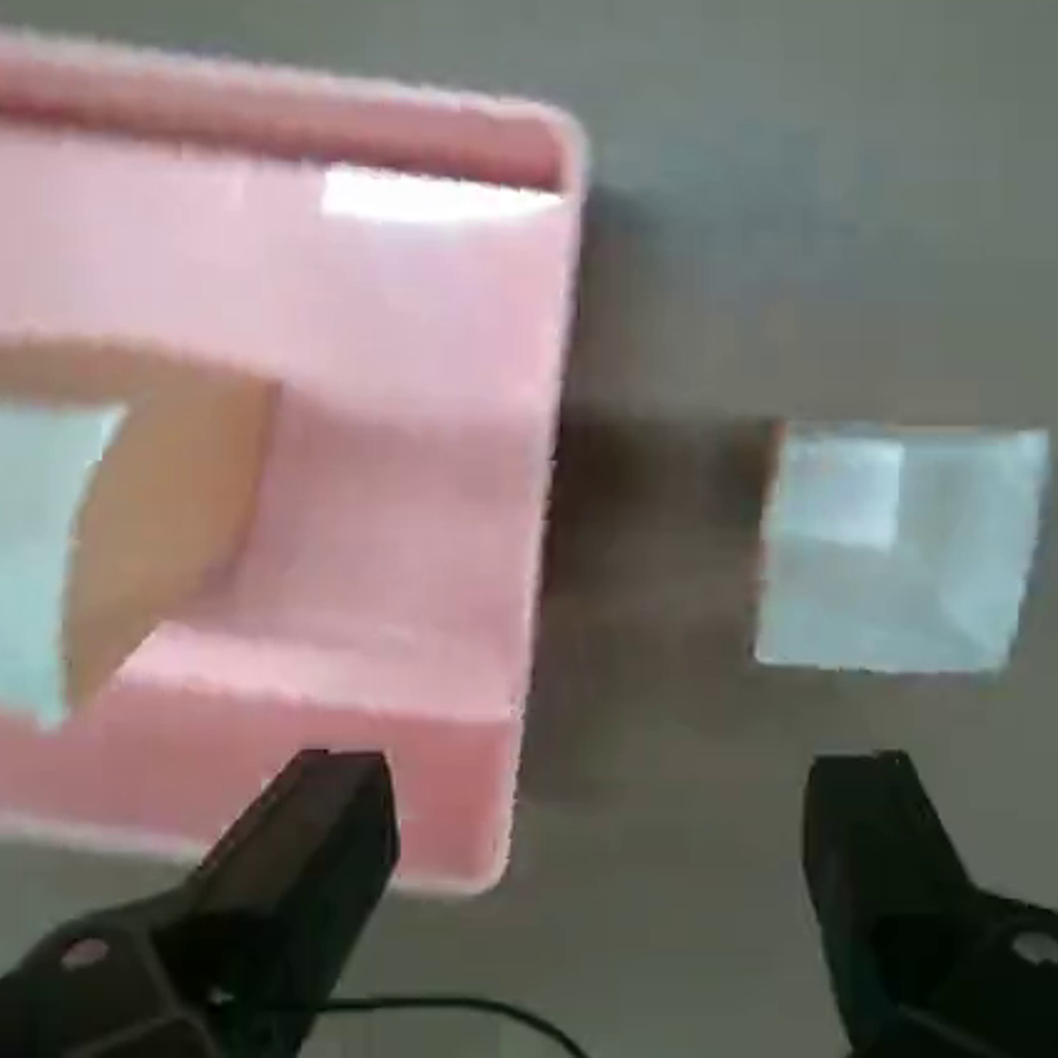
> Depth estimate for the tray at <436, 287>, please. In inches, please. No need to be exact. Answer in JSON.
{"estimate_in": 14}
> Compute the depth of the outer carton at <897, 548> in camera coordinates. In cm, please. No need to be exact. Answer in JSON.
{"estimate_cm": 27}
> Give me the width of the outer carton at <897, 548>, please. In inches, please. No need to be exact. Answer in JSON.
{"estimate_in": 3}
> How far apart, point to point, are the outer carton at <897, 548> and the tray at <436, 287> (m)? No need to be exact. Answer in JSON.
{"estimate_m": 0.20}
